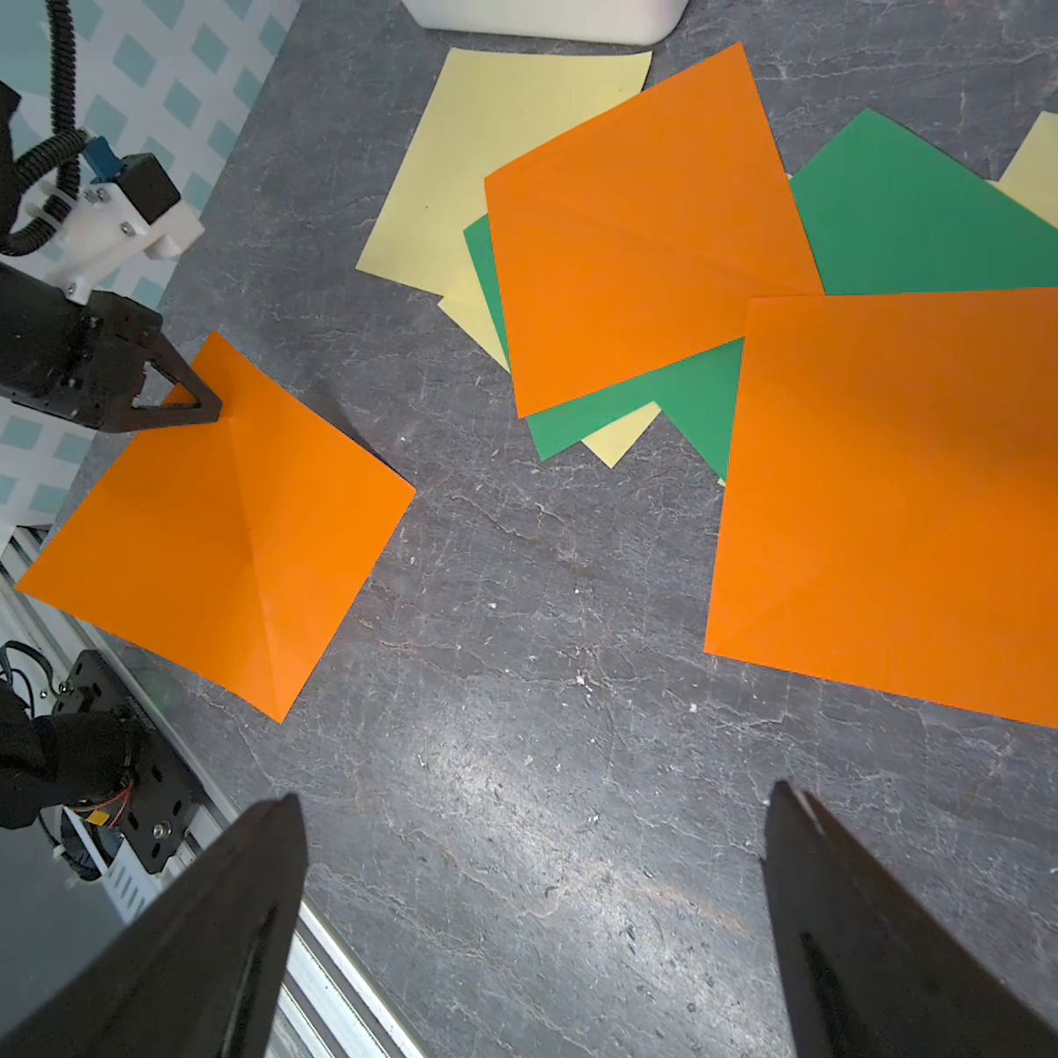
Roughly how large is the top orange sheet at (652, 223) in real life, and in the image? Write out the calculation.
Physical span ≈ 19.0 cm
Edges: (500, 281), (785, 174)
Apparent span = √((785 − 500)² + (281 − 174)²) = 304 px
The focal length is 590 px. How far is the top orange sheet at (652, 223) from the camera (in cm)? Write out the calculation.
Distance = focal length × physical span / apparent span = 590 × 19.0 / 304 = 36.9 cm
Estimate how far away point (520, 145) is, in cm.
44.7
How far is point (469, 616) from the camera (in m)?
0.39
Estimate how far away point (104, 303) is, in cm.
31.4
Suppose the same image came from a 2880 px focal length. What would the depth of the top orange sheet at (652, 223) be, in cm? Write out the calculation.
Distance = focal length × physical span / apparent span = 2880 × 19.0 / 304 = 180.0 cm
